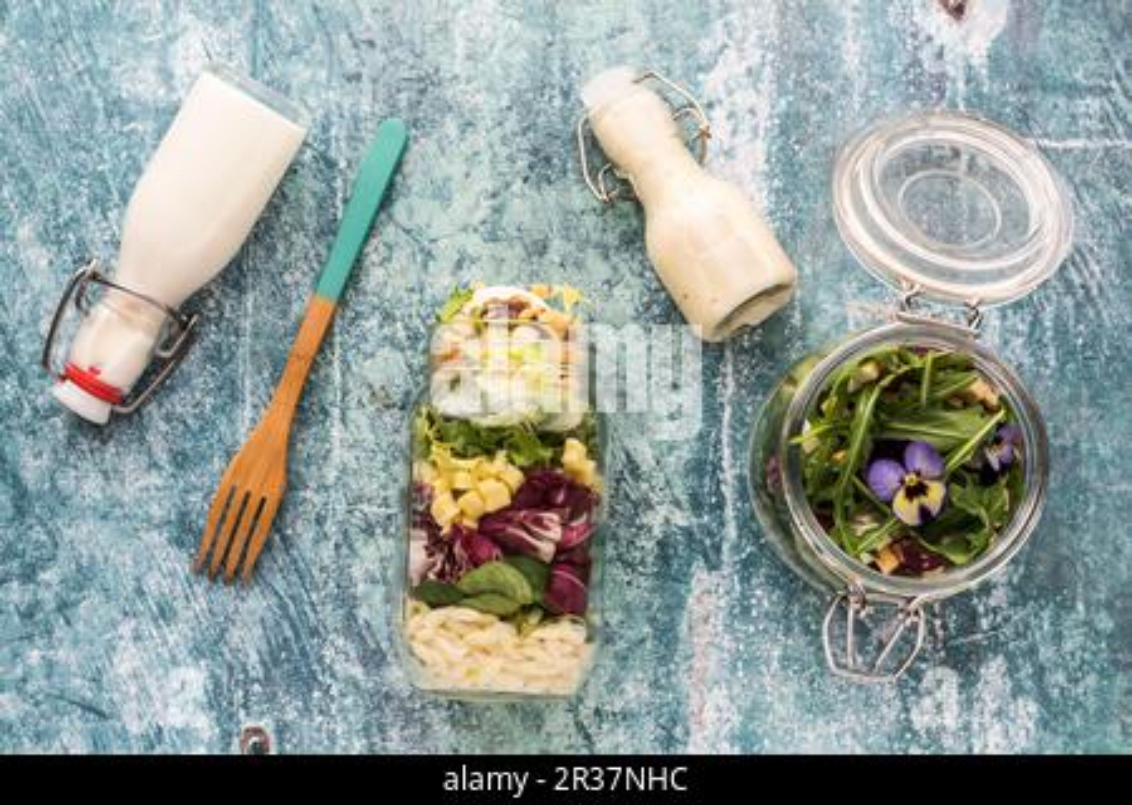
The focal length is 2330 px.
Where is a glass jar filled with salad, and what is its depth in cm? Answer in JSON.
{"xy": [916, 388], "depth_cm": 93.3}
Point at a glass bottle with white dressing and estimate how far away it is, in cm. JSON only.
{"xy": [177, 237], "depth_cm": 96.1}
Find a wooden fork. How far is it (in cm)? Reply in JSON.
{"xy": [275, 428], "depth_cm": 98.8}
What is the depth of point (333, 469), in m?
0.998
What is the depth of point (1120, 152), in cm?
101.2
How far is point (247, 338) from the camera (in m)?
0.999
